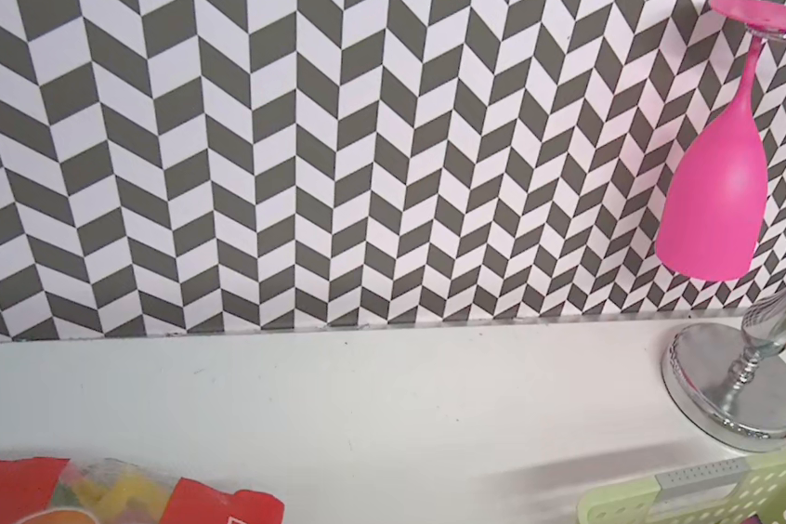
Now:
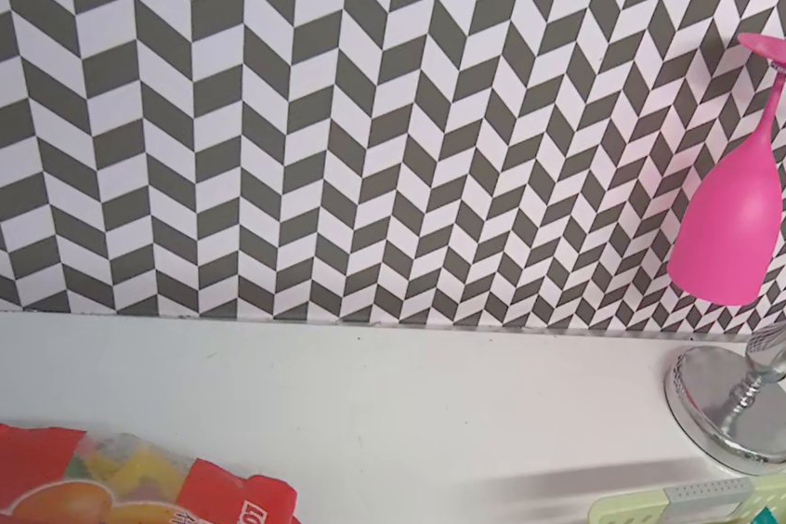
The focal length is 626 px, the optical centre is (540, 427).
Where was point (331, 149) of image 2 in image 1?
[300, 154]
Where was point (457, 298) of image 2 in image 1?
[444, 294]
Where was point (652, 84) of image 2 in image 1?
[625, 58]
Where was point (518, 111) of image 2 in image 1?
[488, 99]
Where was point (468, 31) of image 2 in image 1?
[428, 21]
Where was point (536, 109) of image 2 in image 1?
[506, 95]
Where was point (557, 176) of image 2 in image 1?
[535, 161]
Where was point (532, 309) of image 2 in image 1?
[522, 299]
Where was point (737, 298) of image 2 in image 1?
[729, 272]
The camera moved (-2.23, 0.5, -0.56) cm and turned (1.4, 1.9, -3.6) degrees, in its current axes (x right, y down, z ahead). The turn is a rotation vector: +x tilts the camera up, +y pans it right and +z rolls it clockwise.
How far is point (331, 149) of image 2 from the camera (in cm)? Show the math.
Match in image 1: (300, 154)
Lens distortion: small, but non-square pixels can throw off triangulation
Estimated depth ~ 42.1 cm
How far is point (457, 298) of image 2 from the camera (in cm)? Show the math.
Match in image 1: (444, 294)
Lens distortion: small, but non-square pixels can throw off triangulation
Estimated depth ~ 55.4 cm
